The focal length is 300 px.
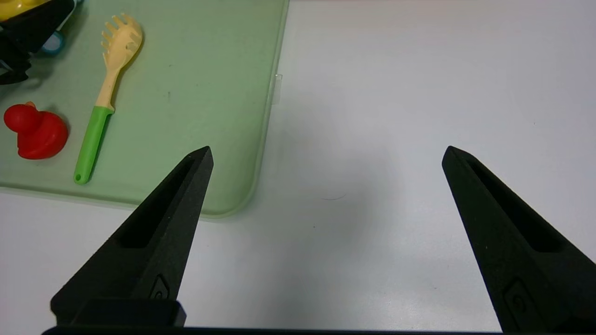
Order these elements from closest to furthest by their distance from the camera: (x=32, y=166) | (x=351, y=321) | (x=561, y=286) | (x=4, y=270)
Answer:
(x=561, y=286) < (x=351, y=321) < (x=4, y=270) < (x=32, y=166)

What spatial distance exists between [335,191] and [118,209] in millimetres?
199

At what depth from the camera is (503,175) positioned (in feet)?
0.770

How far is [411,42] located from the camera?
28.1 cm

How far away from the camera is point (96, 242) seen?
10.64 inches

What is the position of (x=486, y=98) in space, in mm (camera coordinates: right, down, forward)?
(157, -61, 255)

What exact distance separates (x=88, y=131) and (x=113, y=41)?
3.83 inches

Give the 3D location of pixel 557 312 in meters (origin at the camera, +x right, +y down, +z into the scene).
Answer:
(0.057, 0.032, 0.067)

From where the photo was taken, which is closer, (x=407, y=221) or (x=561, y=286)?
(x=561, y=286)

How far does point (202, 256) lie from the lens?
0.252 metres

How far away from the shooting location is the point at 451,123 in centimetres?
25.3

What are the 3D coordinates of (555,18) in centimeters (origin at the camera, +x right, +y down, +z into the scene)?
(22.6, -13.6, 26.7)

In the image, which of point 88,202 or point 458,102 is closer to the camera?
point 458,102

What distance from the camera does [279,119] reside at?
277 millimetres

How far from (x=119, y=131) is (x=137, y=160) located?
0.128 ft

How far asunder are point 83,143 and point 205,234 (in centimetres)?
15.1

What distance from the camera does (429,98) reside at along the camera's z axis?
262 mm

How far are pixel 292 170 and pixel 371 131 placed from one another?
0.248 ft

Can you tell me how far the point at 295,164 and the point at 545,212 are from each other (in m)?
0.193

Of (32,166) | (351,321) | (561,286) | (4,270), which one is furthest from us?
(32,166)

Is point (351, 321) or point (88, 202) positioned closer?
point (351, 321)

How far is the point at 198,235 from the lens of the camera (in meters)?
0.257

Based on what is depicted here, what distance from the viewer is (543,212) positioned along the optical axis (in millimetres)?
223
